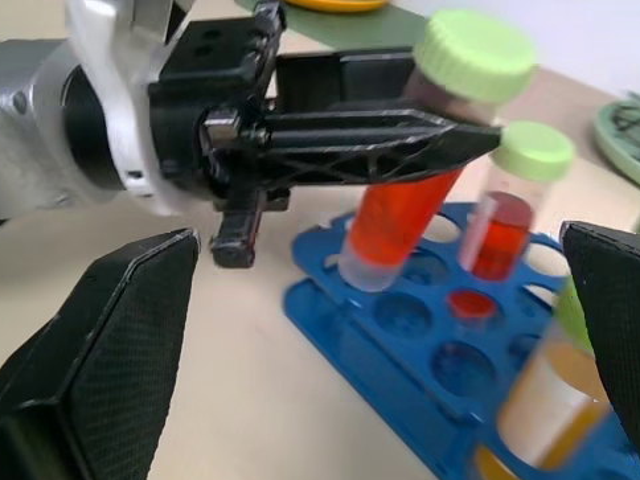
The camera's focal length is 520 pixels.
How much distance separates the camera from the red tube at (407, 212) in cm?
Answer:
19.6
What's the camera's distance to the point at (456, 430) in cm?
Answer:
20.8
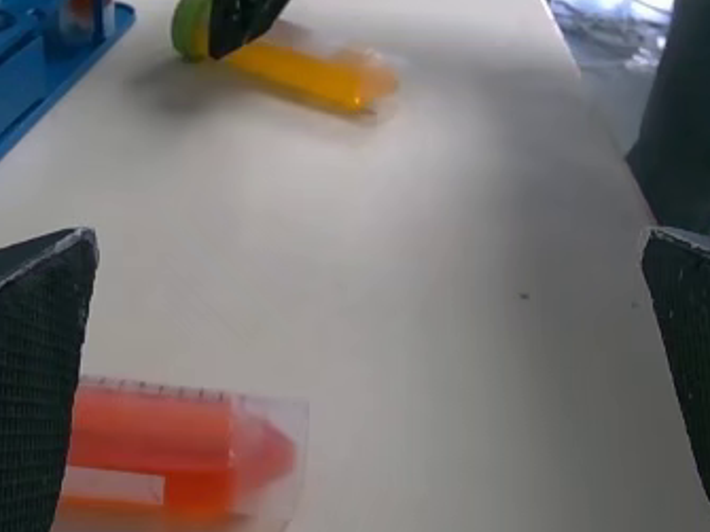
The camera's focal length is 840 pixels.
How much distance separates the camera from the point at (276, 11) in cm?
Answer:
36.5
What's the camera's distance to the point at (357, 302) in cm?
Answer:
27.0
